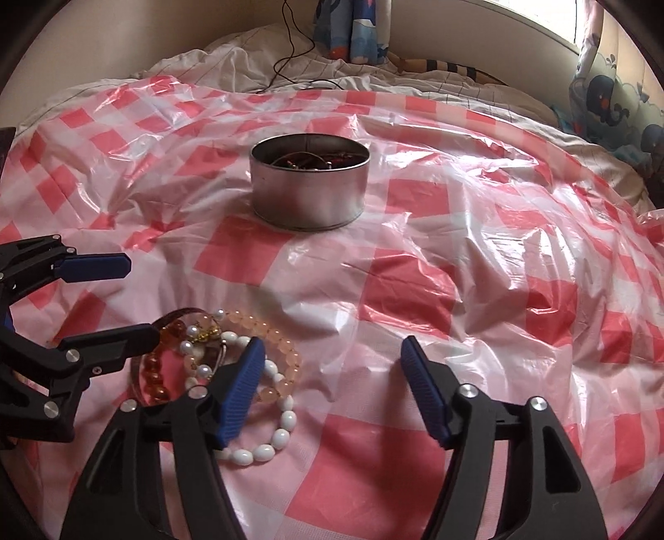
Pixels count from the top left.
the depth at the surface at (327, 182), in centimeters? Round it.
16
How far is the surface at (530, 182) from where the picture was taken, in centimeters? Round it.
28
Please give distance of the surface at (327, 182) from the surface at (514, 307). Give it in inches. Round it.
6
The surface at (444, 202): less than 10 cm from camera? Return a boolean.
False
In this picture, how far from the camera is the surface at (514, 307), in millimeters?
132
